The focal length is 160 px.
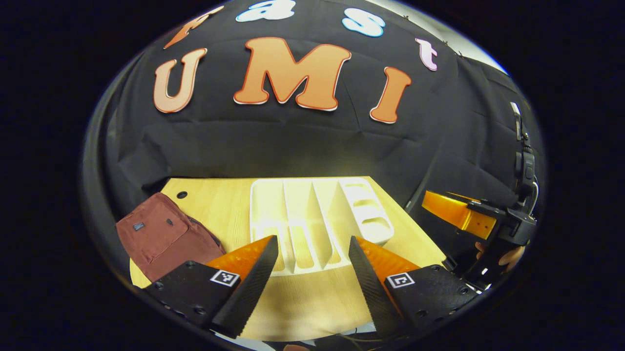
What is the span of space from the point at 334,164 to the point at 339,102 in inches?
13.16

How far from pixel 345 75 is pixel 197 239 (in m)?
0.770

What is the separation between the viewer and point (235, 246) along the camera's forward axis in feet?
1.316

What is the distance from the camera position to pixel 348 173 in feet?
2.662

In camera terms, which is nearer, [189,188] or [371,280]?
[371,280]

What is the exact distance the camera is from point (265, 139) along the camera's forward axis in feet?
1.886

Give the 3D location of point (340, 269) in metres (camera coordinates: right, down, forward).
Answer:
(0.087, 0.313, 0.395)

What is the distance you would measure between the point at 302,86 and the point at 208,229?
615 mm

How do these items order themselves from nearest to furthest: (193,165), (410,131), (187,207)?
(187,207), (193,165), (410,131)

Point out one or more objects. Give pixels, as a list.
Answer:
- white bookshelf (312, 219)
- maroon schoolbag (163, 236)
- desk (312, 307)

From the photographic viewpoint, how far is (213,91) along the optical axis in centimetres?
37.5

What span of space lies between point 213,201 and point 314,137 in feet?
1.682

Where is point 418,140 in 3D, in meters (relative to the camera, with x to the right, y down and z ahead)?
(0.649, -0.271, 0.763)

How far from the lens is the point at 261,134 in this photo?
0.555 metres

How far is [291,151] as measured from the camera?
64.2 cm

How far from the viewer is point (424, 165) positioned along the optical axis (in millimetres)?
962

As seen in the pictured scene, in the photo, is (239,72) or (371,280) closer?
(371,280)

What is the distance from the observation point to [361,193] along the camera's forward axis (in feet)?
1.492
